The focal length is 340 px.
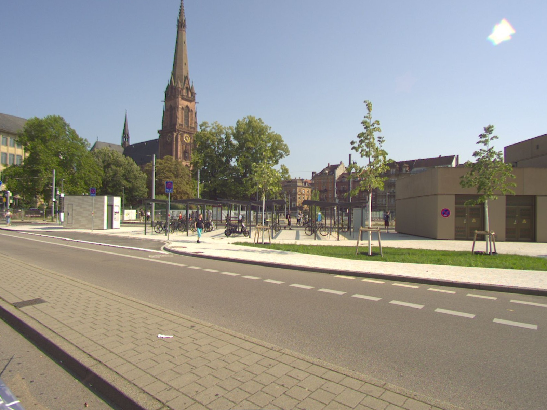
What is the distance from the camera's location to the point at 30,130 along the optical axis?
6790cm

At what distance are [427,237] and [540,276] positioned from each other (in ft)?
49.9

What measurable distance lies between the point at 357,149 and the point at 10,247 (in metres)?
14.9

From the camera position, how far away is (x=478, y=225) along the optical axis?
2239cm

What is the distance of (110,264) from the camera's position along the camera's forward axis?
965cm

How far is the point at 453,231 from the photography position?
72.6 ft

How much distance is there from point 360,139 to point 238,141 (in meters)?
55.0

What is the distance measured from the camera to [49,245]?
1512cm

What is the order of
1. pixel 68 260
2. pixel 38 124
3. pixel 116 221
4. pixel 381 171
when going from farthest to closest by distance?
pixel 38 124, pixel 116 221, pixel 381 171, pixel 68 260

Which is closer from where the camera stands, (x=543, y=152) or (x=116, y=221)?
(x=543, y=152)

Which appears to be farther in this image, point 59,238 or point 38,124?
point 38,124

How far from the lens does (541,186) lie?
21.9 m

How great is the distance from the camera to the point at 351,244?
20.5 metres

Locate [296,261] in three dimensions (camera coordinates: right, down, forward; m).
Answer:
(0.71, 1.72, 10.79)

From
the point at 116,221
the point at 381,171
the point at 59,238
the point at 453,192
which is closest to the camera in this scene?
the point at 381,171

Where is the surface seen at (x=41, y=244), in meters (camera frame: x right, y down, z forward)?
(-10.89, 1.82, 15.45)

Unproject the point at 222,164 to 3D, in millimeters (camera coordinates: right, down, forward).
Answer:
(-10450, -7878, 68291)

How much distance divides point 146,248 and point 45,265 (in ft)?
17.9

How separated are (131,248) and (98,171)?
65.9m

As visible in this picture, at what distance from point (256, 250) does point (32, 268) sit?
8.38 metres

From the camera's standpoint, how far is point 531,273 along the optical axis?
389 inches

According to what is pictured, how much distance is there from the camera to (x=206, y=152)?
67806mm

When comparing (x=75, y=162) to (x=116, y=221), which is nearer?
(x=116, y=221)
